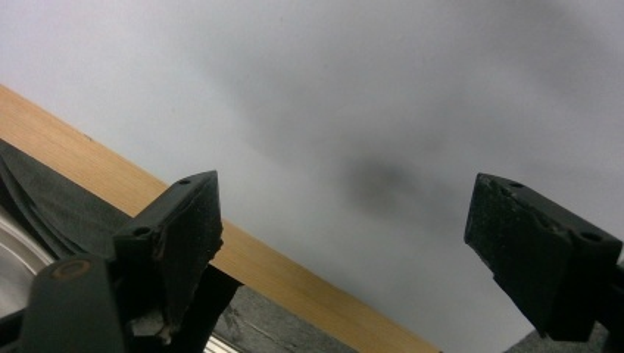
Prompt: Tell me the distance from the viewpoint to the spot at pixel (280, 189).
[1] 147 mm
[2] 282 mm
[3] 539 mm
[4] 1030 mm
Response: [1]

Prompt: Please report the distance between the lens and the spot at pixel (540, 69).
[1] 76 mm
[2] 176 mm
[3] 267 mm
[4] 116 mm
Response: [4]

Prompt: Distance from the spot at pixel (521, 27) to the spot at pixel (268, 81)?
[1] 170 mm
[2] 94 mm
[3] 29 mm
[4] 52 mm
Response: [2]

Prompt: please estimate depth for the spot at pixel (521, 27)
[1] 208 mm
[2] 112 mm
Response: [2]

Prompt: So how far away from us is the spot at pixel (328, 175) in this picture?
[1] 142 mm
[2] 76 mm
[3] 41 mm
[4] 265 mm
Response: [1]

